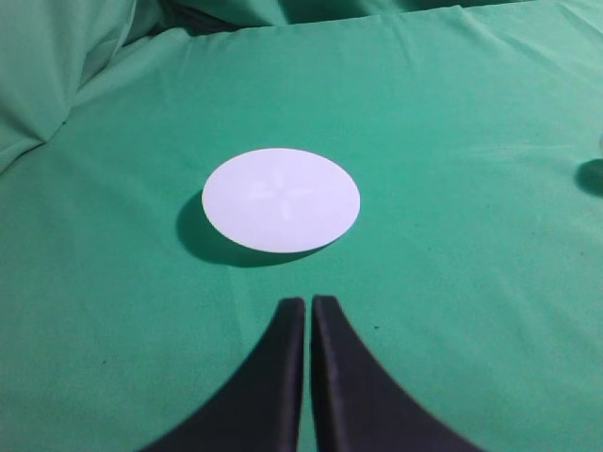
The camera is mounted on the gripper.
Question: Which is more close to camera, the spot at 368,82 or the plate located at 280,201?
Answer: The plate located at 280,201.

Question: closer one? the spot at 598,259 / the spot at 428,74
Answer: The spot at 598,259.

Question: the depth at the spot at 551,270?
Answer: Around 28.2 cm.

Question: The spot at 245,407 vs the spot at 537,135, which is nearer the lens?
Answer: The spot at 245,407.

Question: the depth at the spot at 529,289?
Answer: Around 27.3 cm.

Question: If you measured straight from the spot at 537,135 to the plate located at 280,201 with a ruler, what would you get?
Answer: Around 22.6 cm.

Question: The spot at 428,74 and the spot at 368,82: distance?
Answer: Around 6.4 cm.

